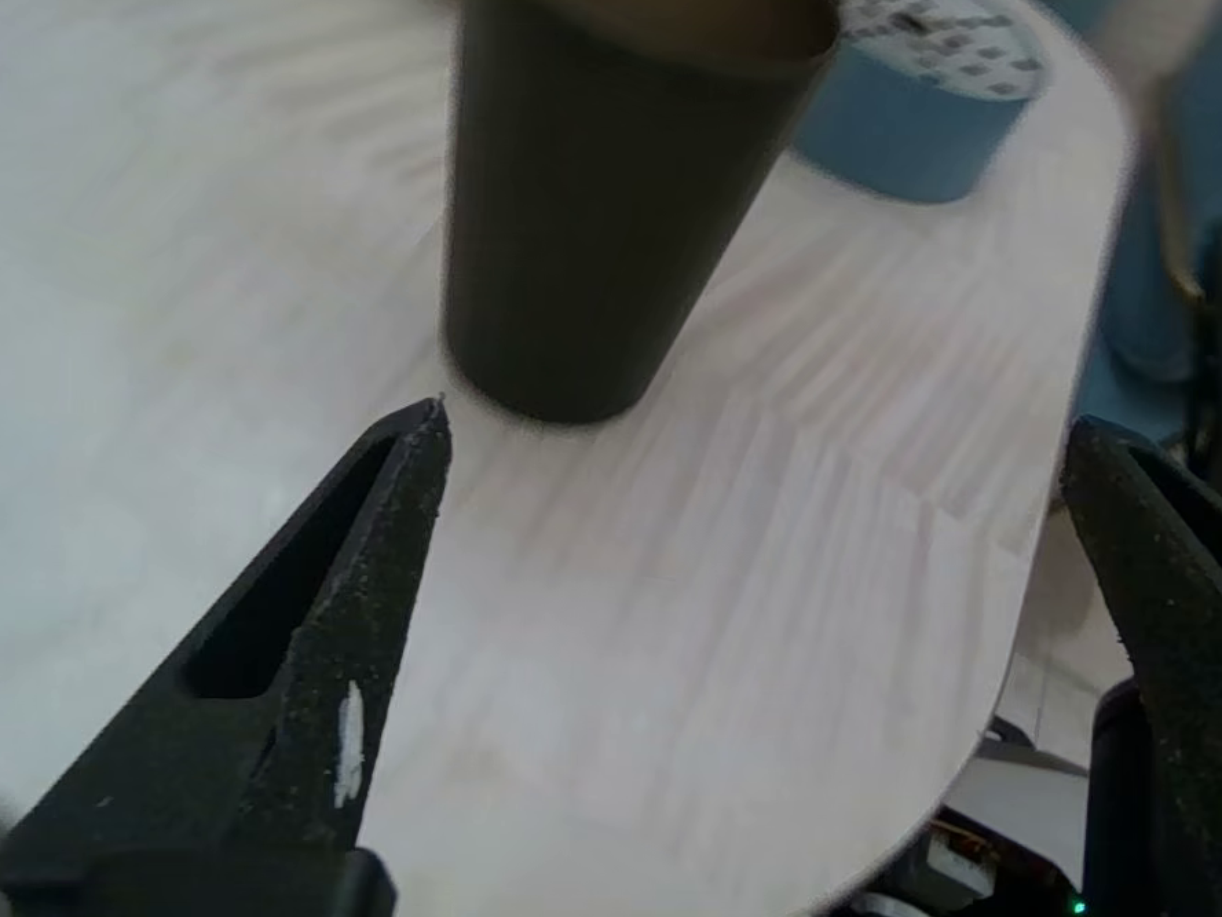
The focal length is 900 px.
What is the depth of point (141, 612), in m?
0.195
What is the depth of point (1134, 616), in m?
0.112
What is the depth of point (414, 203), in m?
0.307
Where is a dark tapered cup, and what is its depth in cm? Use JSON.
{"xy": [641, 66], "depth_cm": 16.3}
